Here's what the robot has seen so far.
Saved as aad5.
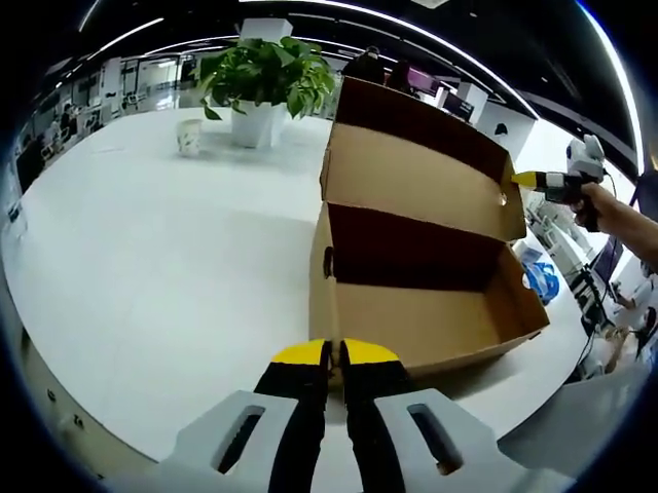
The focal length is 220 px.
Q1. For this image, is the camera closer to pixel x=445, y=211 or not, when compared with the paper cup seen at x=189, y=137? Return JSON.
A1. {"result": true}

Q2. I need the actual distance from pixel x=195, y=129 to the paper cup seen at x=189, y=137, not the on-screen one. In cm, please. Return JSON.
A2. {"result_cm": 2.3}

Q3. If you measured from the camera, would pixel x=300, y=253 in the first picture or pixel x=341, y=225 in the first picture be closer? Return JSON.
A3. {"result": "pixel x=341, y=225 in the first picture"}

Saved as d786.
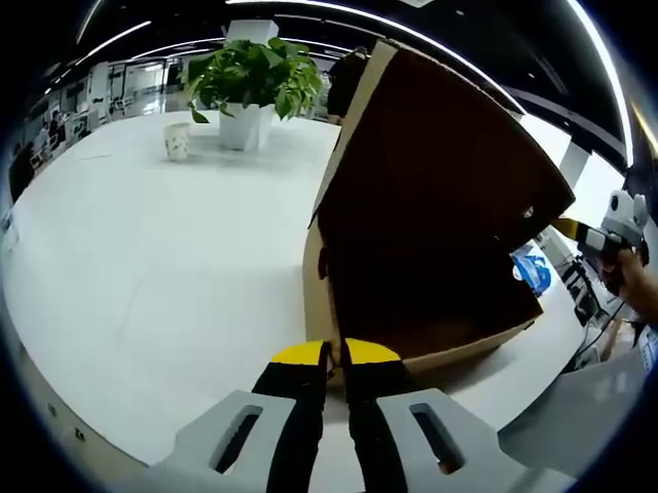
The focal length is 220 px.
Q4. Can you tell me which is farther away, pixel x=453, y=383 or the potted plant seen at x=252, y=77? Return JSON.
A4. {"result": "potted plant seen at x=252, y=77"}

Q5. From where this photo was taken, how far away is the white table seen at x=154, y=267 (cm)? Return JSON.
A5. {"result_cm": 19.6}

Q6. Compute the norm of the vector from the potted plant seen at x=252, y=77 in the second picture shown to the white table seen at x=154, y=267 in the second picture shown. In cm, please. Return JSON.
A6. {"result_cm": 39.3}

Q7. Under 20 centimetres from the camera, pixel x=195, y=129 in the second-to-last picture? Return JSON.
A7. {"result": false}

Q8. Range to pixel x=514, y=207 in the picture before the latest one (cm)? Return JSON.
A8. {"result_cm": 26.6}

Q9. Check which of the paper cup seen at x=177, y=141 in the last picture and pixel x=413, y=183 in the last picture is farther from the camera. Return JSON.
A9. {"result": "paper cup seen at x=177, y=141 in the last picture"}

